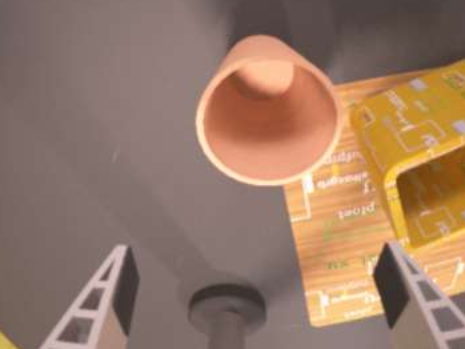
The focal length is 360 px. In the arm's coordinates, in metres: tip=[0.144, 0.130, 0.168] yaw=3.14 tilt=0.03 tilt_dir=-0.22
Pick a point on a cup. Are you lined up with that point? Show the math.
Cup: at (268, 113)
Spot straight below the gripper: (248, 81)
Gap right in the picture ≈ 0.013 m
Gap up in the picture ≈ -0.017 m
Picture right, in the arm's axes = (cos(yaw), sin(yaw)) = (cos(3.14), sin(3.14)) = (-1.000, 0.002)
Picture up, in the arm's axes = (-sin(yaw), cos(yaw)) = (-0.002, -1.000)
Move = gap right * picture right + gap up * picture up = 0.013 * (-1.000, 0.002) + (-0.017) * (-0.002, -1.000) = (-0.013, 0.017) m
Goal = tip + move = (0.144, 0.130) + (-0.013, 0.017) = (0.131, 0.147) m
Distance to move = sqrt((-0.013)^2 + 0.017^2) = 0.021 m
Lined up (within 0.02 m)? 0.021 >= 0.02, so no
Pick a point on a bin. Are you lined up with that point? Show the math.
Bin: at (461, 173)
Spot straight below the gripper: (248, 81)
Gap right in the picture ≈ 0.176 m
Gap up in the picture ≈ -0.057 m
Picture right, in the arm's axes = (cos(yaw), sin(yaw)) = (cos(3.14), sin(3.14)) = (-1.000, 0.002)
Picture up, in the arm's axes = (-sin(yaw), cos(yaw)) = (-0.002, -1.000)
Move = gap right * picture right + gap up * picture up = 0.176 * (-1.000, 0.002) + (-0.057) * (-0.002, -1.000) = (-0.176, 0.057) m
Goal = tip + move = (0.144, 0.130) + (-0.176, 0.057) = (-0.032, 0.187) m
Distance to move = sqrt((-0.176)^2 + 0.057^2) = 0.185 m
Lined up (within 0.02 m)? 0.185 >= 0.02, so no
